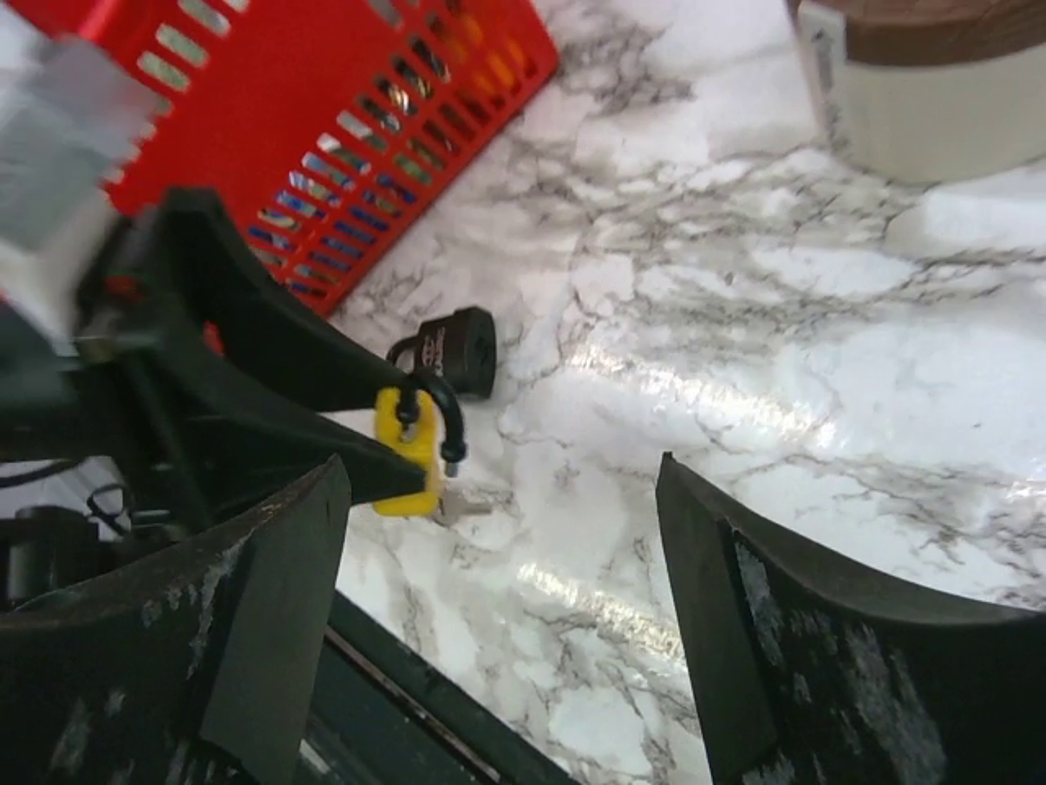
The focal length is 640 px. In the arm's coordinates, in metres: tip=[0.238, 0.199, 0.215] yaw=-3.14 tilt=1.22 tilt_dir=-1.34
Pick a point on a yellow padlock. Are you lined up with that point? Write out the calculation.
Yellow padlock: pixel (419, 448)
Where the gripper would land if it went straight down: (733, 530)
Offset right in the picture: about -0.090 m
Offset up in the picture: about 0.030 m
Picture right, in the arm's axes = (cos(yaw), sin(yaw)) = (cos(-3.14), sin(-3.14)) = (-1.000, -0.002)
Picture up, in the arm's axes = (-sin(yaw), cos(yaw)) = (0.002, -1.000)
Move = offset right * picture right + offset up * picture up = -0.090 * (-1.000, -0.002) + 0.030 * (0.002, -1.000) = (0.090, -0.030) m
New position = tip + move = (0.238, 0.199) + (0.090, -0.030) = (0.328, 0.169) m
Distance to move = sqrt(0.090^2 + (-0.030)^2) = 0.095 m
Lined up (within 0.02 m)? 0.095 >= 0.02, so no
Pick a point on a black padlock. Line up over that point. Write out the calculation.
Black padlock: pixel (455, 344)
Where the gripper would land if it went straight down: (733, 530)
Offset right in the picture: about -0.150 m
Offset up in the picture: about 0.118 m
Picture right, in the arm's axes = (cos(yaw), sin(yaw)) = (cos(-3.14), sin(-3.14)) = (-1.000, -0.002)
Picture up, in the arm's axes = (-sin(yaw), cos(yaw)) = (0.002, -1.000)
Move = offset right * picture right + offset up * picture up = -0.150 * (-1.000, -0.002) + 0.118 * (0.002, -1.000) = (0.150, -0.118) m
New position = tip + move = (0.238, 0.199) + (0.150, -0.118) = (0.388, 0.081) m
Distance to move = sqrt(0.150^2 + (-0.118)^2) = 0.191 m
Lined up before moving (within 0.02 m)? 0.191 >= 0.02, so no
